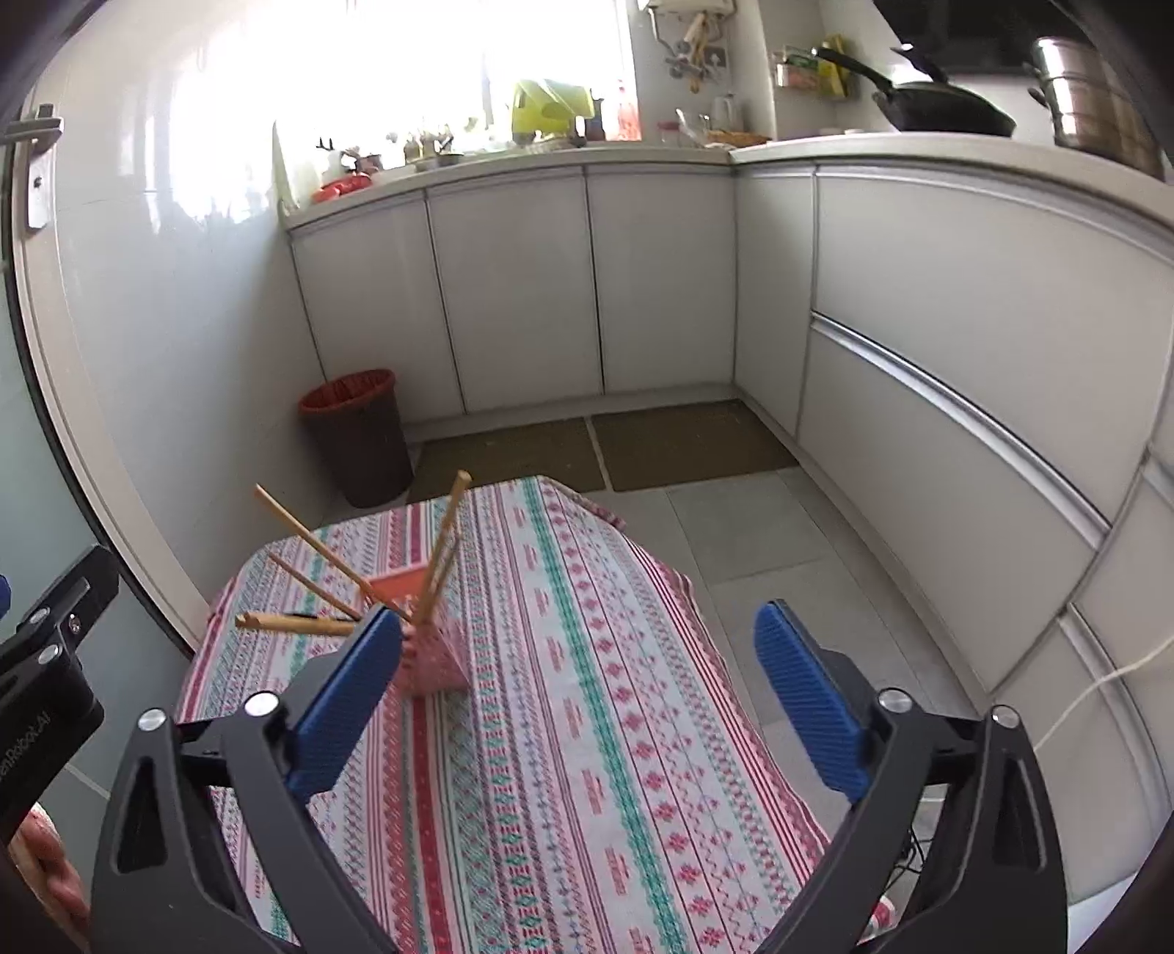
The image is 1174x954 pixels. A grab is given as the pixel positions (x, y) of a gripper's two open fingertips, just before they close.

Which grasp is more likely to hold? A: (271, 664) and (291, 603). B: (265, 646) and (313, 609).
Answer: A

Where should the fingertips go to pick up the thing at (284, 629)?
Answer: [[277, 611], [302, 645]]

